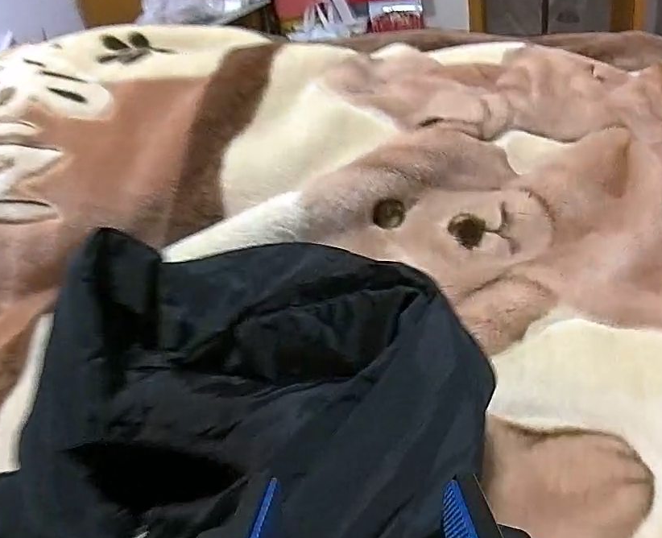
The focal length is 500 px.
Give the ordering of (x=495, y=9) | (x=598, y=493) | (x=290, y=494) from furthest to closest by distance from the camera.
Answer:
1. (x=495, y=9)
2. (x=598, y=493)
3. (x=290, y=494)

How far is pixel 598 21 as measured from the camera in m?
2.261

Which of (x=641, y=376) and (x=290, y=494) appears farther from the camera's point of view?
(x=641, y=376)

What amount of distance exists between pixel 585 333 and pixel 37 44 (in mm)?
726

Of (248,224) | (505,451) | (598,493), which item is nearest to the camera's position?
(598,493)

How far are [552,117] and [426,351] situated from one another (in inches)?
15.71

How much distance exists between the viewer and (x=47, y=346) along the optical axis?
0.298 meters

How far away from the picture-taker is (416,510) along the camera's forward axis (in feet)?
0.592

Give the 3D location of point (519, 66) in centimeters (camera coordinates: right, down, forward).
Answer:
(22.4, -26.1, 55.1)

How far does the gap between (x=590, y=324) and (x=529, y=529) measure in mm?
160

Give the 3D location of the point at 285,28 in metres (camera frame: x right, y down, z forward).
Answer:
(-0.211, -1.086, 2.035)

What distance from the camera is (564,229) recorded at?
381 mm

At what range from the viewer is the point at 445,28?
225.0 cm

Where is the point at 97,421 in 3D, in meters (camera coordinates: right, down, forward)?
(-0.139, 0.084, 0.259)

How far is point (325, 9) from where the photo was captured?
2.111 meters

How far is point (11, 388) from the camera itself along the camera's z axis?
1.225 feet

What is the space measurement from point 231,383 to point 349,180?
0.721ft

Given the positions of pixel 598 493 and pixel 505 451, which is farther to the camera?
pixel 505 451

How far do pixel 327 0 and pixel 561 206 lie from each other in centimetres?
214.7

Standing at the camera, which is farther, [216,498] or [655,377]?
[655,377]

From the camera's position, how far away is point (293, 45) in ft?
1.831

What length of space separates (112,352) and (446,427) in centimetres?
21.3

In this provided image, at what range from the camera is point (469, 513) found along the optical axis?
0.089 m
